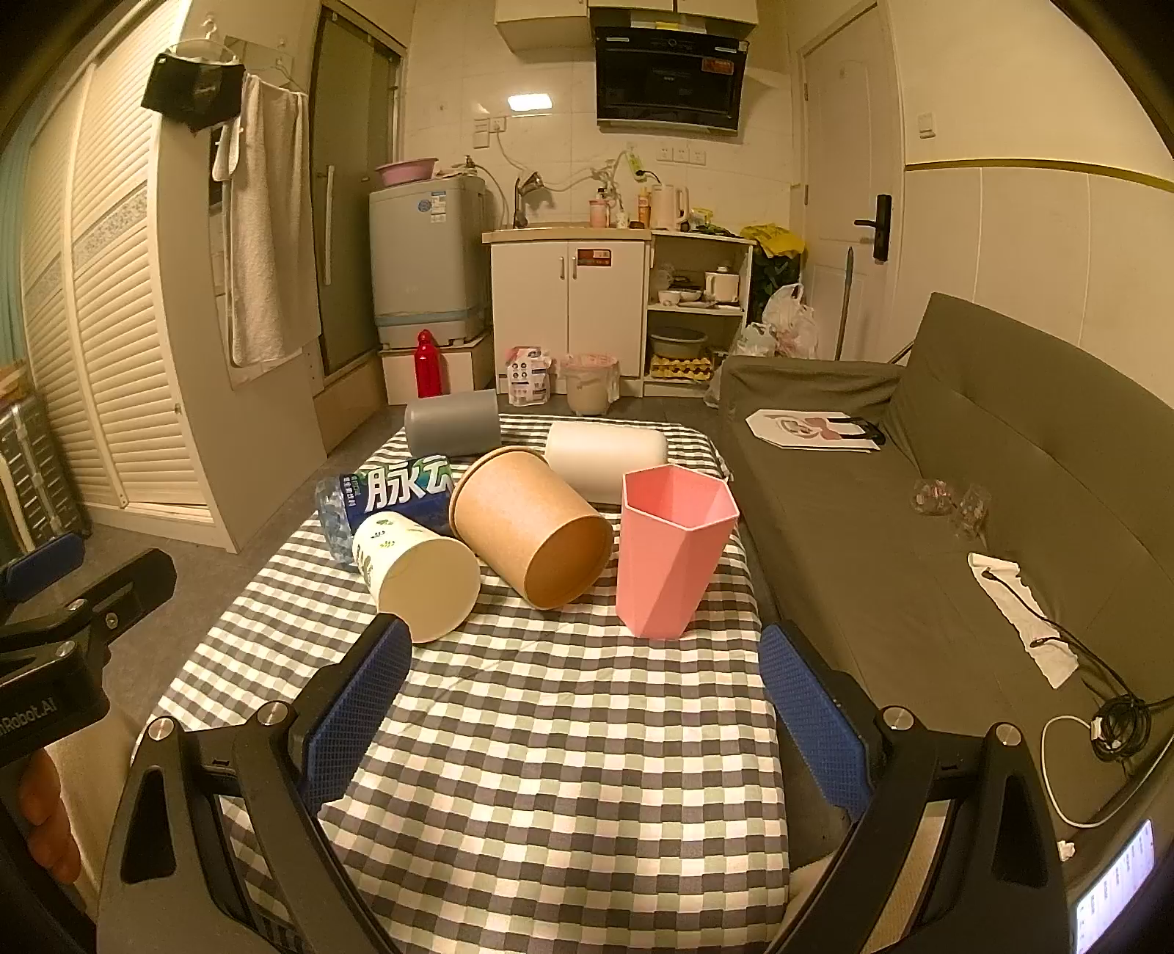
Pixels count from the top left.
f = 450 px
Compared with the grey cup at (452, 434), is the pink faceted cup at (672, 551) further right or left in the photo?
1: right
2: left
1
Taking the pink faceted cup at (672, 551) as the fixed target, in which direction, right or left, must the white leaf-print paper cup at (419, 580) travel within the frame?
1: left
2: right
2
With respect to the brown paper cup at (533, 536), what is the relative position of the grey cup at (452, 434) along the camera's left/right, up/down and forward/back axes?
1: 11.0 cm to the left, 8.8 cm up, 19.6 cm forward
2: 11.0 cm to the right, 8.8 cm down, 19.6 cm forward
3: 11.0 cm to the right, 8.8 cm up, 19.6 cm forward
4: 11.0 cm to the left, 8.8 cm down, 19.6 cm forward
1
Toward the white leaf-print paper cup at (419, 580), does the grey cup at (452, 434) need to move up or down in the image?
1: up
2: down
2
